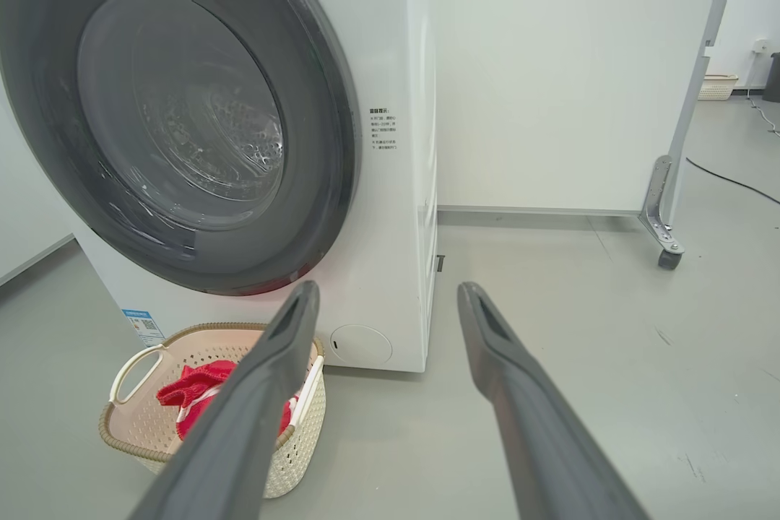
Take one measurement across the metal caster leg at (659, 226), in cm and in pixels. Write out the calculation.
Physical size: about 23.5 cm
Endpoints: (652, 173), (666, 269)
Size in pixels = sqrt((666 - 652)^2 + (269 - 173)^2) = 97 px
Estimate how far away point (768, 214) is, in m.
0.964
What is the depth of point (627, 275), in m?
0.807
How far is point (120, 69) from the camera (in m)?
0.439
